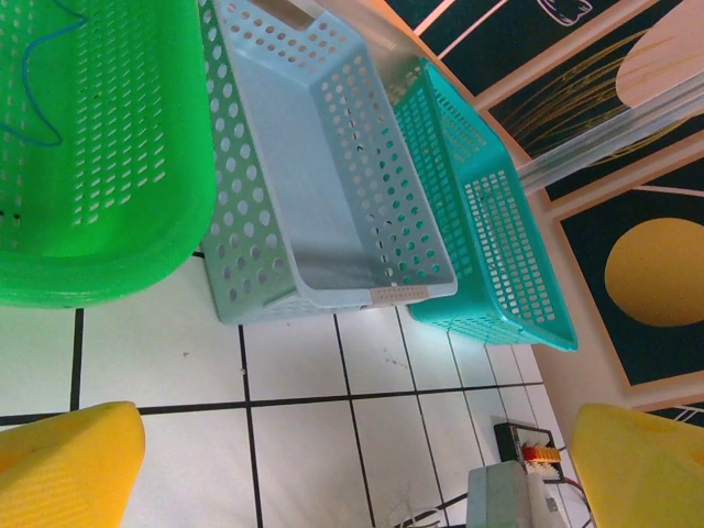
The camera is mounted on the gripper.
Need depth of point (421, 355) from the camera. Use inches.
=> 18.0 inches
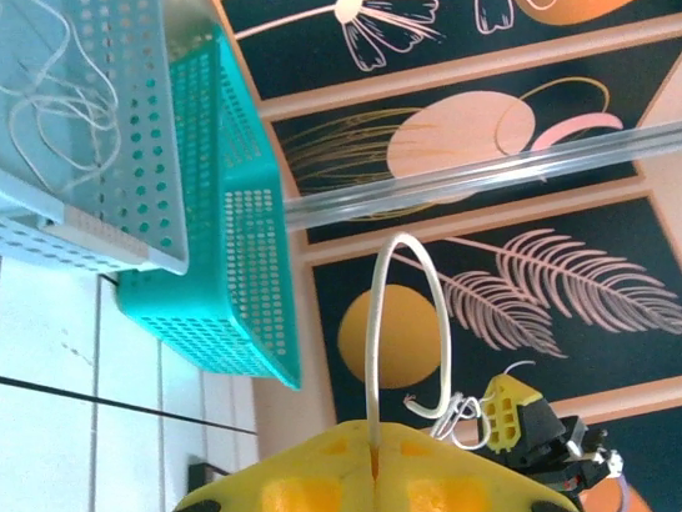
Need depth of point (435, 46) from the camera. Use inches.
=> 25.0 inches
